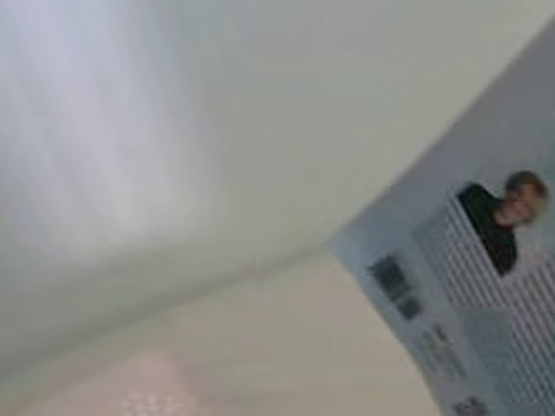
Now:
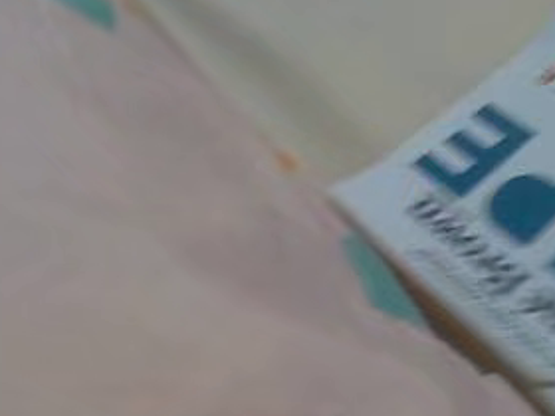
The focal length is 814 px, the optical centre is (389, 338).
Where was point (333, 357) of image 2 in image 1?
out of view
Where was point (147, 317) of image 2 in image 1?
out of view
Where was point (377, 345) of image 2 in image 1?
out of view
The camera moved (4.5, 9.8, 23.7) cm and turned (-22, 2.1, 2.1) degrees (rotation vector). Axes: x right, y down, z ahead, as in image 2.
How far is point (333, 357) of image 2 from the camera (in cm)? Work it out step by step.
In image 1: out of view, so can't triangulate
Depth by eye ~ 12.8 cm
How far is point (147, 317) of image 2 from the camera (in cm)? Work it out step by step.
In image 1: out of view, so can't triangulate
Depth by eye ~ 12.2 cm
